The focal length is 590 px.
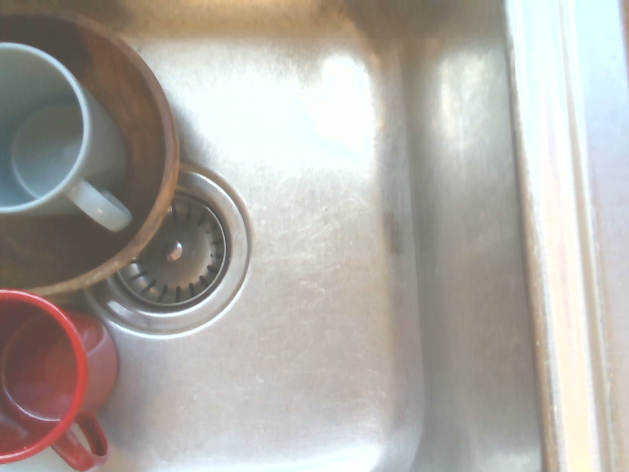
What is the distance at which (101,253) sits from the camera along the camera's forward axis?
1.289ft

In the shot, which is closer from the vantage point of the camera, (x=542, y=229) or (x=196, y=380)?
(x=542, y=229)

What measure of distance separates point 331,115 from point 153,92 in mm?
124

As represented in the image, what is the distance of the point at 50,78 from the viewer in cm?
36.4

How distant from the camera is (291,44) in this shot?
41.8 cm

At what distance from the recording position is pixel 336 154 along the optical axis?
1.363 ft

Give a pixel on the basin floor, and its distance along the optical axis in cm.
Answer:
(324,294), 41.0 cm

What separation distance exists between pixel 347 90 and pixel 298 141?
1.93 inches

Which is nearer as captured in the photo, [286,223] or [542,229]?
[542,229]

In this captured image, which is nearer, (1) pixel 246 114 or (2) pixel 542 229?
(2) pixel 542 229

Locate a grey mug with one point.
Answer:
(45, 139)

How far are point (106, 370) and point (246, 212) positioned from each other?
0.444 ft

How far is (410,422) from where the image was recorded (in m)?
0.405

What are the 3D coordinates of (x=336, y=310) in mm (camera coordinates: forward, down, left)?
(409, 55, -14)

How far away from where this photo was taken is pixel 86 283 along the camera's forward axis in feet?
1.183

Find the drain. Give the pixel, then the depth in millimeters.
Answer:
(177, 252), 414 millimeters

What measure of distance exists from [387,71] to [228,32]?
4.50 inches

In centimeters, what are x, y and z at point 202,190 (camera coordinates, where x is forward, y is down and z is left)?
(41.4, -2.8, 7.8)

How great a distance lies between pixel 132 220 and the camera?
1.167 feet

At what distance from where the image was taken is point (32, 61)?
1.125 ft

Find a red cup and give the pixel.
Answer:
(45, 380)
